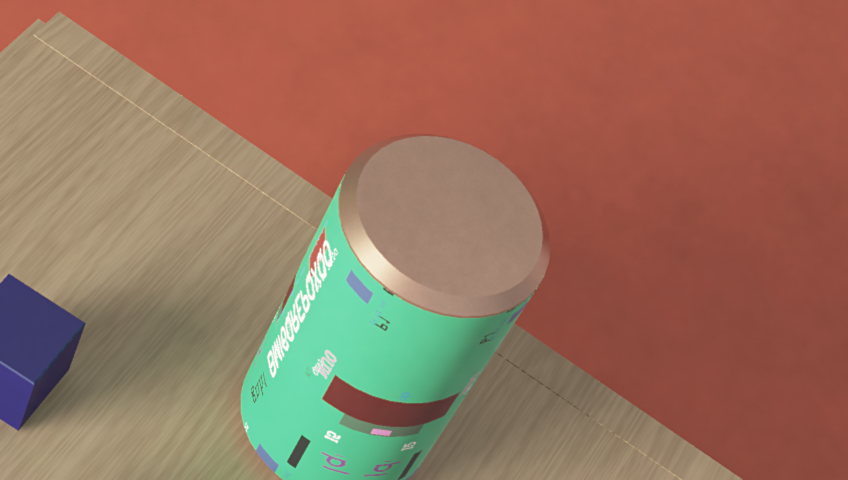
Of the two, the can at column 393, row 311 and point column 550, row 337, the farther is point column 550, row 337.
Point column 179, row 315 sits 27.1 inches from the camera.
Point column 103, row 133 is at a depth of 28.5 inches.
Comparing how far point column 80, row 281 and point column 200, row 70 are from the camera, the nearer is point column 80, row 281.
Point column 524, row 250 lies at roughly 23.4 inches from the camera.
